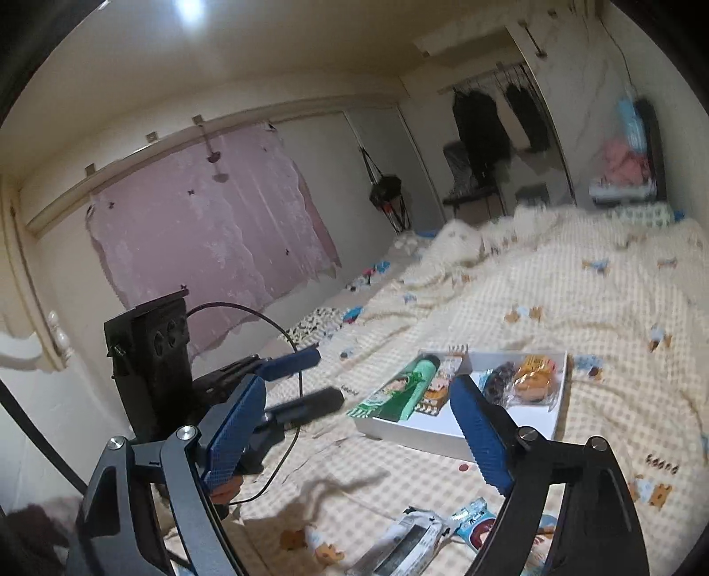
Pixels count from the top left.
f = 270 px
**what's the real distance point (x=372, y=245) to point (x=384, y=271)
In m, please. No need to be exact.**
Approx. 0.8 m.

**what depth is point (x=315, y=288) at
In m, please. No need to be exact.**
Approx. 1.9 m.

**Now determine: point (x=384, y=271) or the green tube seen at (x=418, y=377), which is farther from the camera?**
Point (x=384, y=271).

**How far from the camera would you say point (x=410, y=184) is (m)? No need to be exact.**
Approx. 2.5 m.

